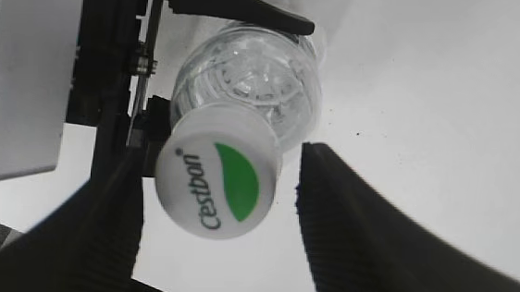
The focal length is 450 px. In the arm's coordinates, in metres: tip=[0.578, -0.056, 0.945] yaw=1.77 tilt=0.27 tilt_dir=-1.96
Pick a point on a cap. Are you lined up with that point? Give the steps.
Cap: at (216, 185)
Spot straight below the gripper: (221, 179)
Gap right in the picture ≈ 0.001 m
Gap up in the picture ≈ 0.006 m
Picture right, in the arm's axes = (cos(yaw), sin(yaw)) = (cos(1.77), sin(1.77)) = (-0.198, 0.980)
Picture up, in the arm's axes = (-sin(yaw), cos(yaw)) = (-0.980, -0.198)
Move = gap right × picture right + gap up × picture up = 0.001 × (-0.198, 0.980) + 0.006 × (-0.980, -0.198) = (-0.006, 0.000) m
Target = tip + move = (0.578, -0.056) + (-0.006, 0.000) = (0.572, -0.056) m
Length of the move = √((-0.006)² + 0.000²) = 0.006 m
Lined up (within 0.02 m)? 0.006 < 0.02, so yes
